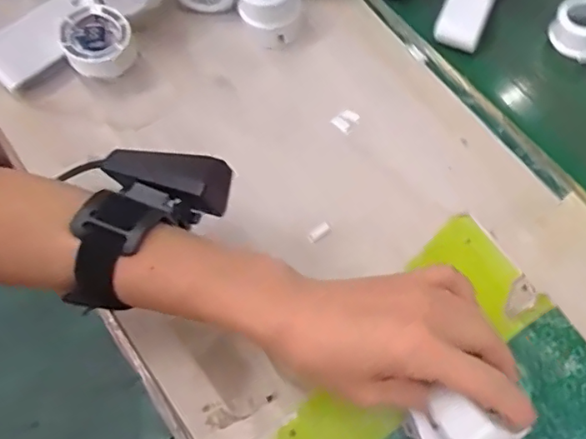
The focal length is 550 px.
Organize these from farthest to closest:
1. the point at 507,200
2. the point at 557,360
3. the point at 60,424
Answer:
the point at 60,424
the point at 507,200
the point at 557,360

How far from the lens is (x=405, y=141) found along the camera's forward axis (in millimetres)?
451

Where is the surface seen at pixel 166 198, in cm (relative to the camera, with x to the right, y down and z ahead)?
(-7.0, -1.2, 32.8)

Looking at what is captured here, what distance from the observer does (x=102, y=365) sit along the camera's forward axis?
1.072 metres

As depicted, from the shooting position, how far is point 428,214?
420mm

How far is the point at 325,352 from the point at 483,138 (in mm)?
263

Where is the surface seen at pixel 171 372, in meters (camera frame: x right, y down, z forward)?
(-0.077, 0.099, 0.371)

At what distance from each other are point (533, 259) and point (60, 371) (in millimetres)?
956

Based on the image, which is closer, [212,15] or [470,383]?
[470,383]

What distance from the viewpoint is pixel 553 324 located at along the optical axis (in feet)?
1.197

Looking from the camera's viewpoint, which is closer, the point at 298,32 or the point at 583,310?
the point at 583,310

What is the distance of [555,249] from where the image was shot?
392 millimetres

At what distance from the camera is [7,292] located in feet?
3.628

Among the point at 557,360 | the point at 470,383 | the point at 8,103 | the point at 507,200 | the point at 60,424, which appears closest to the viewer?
the point at 470,383

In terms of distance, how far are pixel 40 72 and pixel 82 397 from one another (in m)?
0.759

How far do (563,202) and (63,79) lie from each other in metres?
0.424

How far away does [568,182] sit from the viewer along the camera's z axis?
1.376ft

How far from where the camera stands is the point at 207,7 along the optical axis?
0.522m

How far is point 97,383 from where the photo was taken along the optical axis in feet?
3.512

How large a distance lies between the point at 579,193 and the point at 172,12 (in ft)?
1.279

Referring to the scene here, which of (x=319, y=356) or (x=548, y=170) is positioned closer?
(x=319, y=356)

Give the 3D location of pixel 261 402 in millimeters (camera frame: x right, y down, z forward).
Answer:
(-19, 120, 365)

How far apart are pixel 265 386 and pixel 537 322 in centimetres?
19.1
